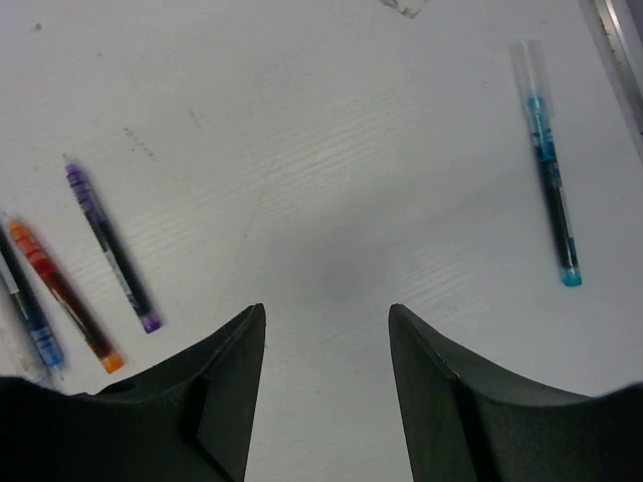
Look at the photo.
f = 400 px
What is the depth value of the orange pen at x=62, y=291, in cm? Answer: Looks like 25.1 centimetres.
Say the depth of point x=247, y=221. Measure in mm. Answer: I'd say 243 millimetres.
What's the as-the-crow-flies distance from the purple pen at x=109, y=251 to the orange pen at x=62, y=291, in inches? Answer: Looks like 1.6 inches.
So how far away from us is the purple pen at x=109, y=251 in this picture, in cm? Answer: It's roughly 24.9 centimetres from the lens.
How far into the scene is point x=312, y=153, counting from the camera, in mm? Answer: Roughly 235 millimetres.
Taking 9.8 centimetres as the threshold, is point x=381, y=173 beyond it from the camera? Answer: Yes
